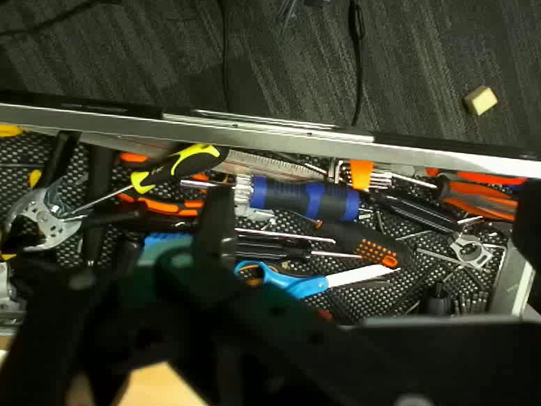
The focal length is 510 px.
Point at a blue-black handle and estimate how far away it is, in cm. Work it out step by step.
Location: (304, 199)
Endpoints: (251, 187), (359, 208)
Apparent size = sqrt((359 - 251)^2 + (208 - 187)^2) = 110 px
Real size ≈ 11.8 cm
Depth = focal length * real size / apparent size = 510 * 11.8 / 110 = 54.7 cm
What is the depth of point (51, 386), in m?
0.076
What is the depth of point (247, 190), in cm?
51.7
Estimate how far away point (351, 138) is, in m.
0.487
